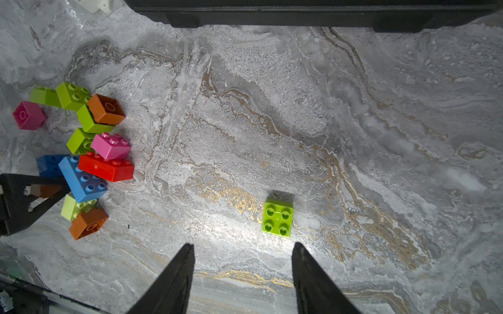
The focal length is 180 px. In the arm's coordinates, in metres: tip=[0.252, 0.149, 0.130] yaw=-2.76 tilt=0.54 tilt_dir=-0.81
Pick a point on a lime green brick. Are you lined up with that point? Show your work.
Lime green brick: pixel (278, 211)
Spot straight below the gripper: (264, 206)
Offset right in the picture ≈ 0.016 m
Offset up in the picture ≈ -0.004 m
Picture right, in the arm's axes = (cos(yaw), sin(yaw)) = (cos(-2.76), sin(-2.76)) = (-0.928, -0.372)
Picture up, in the arm's axes = (-sin(yaw), cos(yaw)) = (0.372, -0.928)
Move = offset right · picture right + offset up · picture up = 0.016 · (-0.928, -0.372) + (-0.004) · (0.372, -0.928) = (-0.016, -0.002) m
New position = tip + move = (0.252, 0.149) + (-0.016, -0.002) = (0.236, 0.147) m
Length of the move = √((-0.016)² + (-0.002)²) = 0.016 m
Lined up (within 0.02 m)? 0.016 < 0.02, so yes
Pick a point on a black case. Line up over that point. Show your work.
Black case: pixel (392, 15)
Spot straight below the gripper: (264, 206)
Offset right in the picture ≈ 0.113 m
Offset up in the picture ≈ 0.167 m
Picture right, in the arm's axes = (cos(yaw), sin(yaw)) = (cos(-2.76), sin(-2.76)) = (-0.928, -0.372)
Picture up, in the arm's axes = (-sin(yaw), cos(yaw)) = (0.372, -0.928)
Move = offset right · picture right + offset up · picture up = 0.113 · (-0.928, -0.372) + 0.167 · (0.372, -0.928) = (-0.043, -0.197) m
New position = tip + move = (0.252, 0.149) + (-0.043, -0.197) = (0.209, -0.048) m
Length of the move = √((-0.043)² + (-0.197)²) = 0.202 m
Already lined up (within 0.02 m)? 0.202 ≥ 0.02, so no
